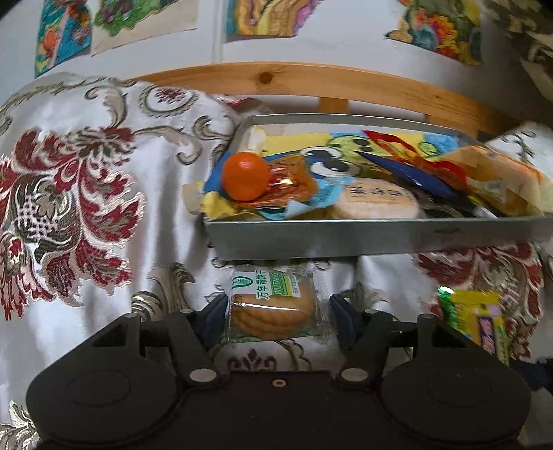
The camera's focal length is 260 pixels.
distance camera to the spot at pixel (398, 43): 34.4 centimeters
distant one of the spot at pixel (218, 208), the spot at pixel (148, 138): The spot at pixel (148, 138)
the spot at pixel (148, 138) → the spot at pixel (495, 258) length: 32.2 centimeters
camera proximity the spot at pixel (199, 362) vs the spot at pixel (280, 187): The spot at pixel (199, 362)
